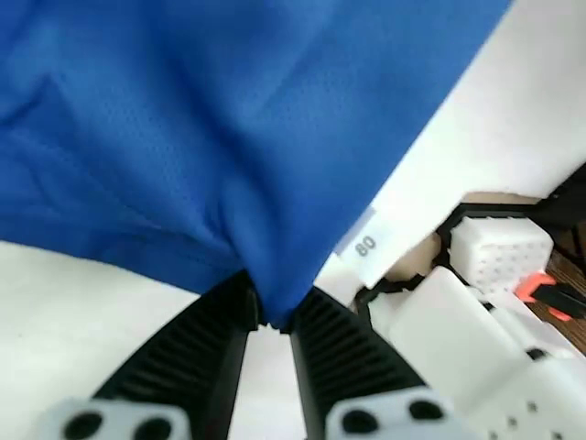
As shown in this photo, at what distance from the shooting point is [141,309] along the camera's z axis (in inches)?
6.35

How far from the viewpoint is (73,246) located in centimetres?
12.6

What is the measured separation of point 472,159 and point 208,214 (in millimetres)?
118

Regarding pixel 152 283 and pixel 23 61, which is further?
pixel 152 283

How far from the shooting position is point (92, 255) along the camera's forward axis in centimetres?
13.0

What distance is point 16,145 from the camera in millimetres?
104

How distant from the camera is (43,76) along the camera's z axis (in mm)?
95

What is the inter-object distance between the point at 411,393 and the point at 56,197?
10.1 cm

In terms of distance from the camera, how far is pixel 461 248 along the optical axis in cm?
20.3

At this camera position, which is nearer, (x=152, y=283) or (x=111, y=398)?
(x=111, y=398)

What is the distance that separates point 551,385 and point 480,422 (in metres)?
0.028

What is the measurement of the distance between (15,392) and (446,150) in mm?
198

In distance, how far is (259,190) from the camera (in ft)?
0.392

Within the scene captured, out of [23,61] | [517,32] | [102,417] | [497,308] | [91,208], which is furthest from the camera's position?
[497,308]

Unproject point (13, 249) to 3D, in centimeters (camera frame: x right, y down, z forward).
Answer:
(-8.6, 0.9, 12.8)

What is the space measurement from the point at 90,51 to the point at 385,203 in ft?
0.395

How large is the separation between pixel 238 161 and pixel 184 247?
1.40 inches

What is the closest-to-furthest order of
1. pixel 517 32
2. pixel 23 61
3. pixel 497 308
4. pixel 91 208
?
pixel 23 61
pixel 91 208
pixel 517 32
pixel 497 308

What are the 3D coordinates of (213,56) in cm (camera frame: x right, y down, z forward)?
(-1.9, -3.9, 10.0)

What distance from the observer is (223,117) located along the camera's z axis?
0.351ft

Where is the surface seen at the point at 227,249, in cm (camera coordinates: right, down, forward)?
(-2.0, 0.9, 12.9)

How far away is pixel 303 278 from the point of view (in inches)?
5.00

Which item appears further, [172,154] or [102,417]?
[172,154]
